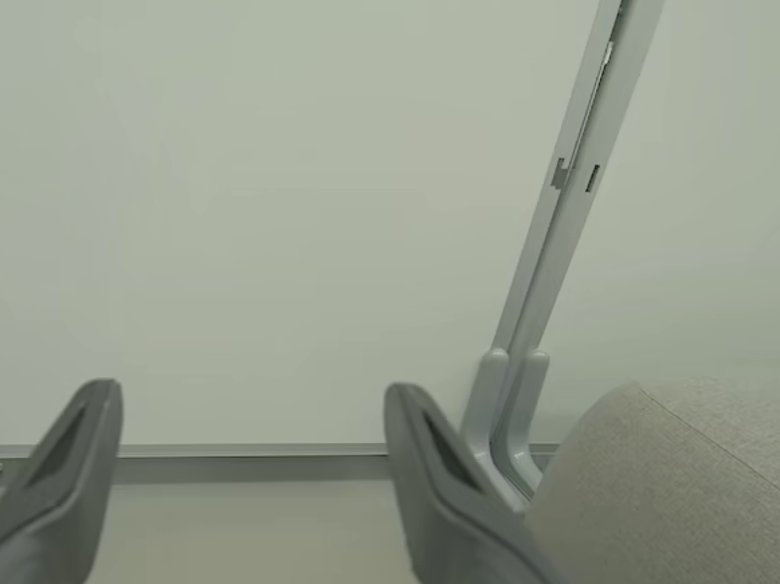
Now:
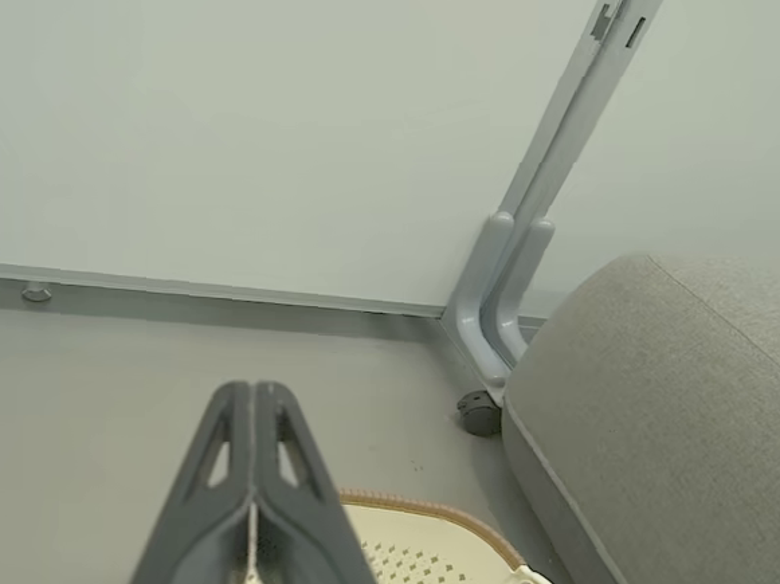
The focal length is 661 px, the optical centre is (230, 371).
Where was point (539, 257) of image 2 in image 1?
[538, 387]
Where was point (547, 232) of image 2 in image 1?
[542, 363]
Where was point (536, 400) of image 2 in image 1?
[555, 540]
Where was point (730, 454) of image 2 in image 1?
out of view
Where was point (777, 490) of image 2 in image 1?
out of view
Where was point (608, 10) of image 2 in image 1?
[564, 162]
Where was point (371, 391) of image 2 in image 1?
[391, 537]
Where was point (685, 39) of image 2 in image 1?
[640, 177]
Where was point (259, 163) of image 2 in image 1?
[256, 329]
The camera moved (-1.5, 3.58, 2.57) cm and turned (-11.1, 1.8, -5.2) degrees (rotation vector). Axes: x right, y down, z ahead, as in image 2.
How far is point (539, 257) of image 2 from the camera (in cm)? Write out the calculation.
Match in image 1: (538, 387)
Lens distortion: small
Corrected for the turn = (538, 387) rotated by (11.1, -1.8, 5.2) degrees = (519, 286)
Shift in y = 286 - 257 = 29 px
Pixels from centre = 286 - 371 = -85 px
Depth = (focal length × move down - pixels from centre × move ahead) / shift = (661 × 3.58 - (-85) × 2.57) / 29 = (2366.38 - (-218.45)) / 29 = 2584.83 / 29 = 89.1 cm
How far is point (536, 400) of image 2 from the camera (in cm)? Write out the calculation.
Match in image 1: (555, 540)
Lens distortion: small
Corrected for the turn = (555, 540) rotated by (11.1, -1.8, 5.2) degrees = (509, 433)
Shift in y = 433 - 400 = 33 px
Pixels from centre = 433 - 371 = 62 px
Depth = (focal length × move down - pixels from centre × move ahead) / shift = (661 × 3.58 - 62 × 2.57) / 33 = (2366.38 - 159.34) / 33 = 2207.04 / 33 = 66.9 cm
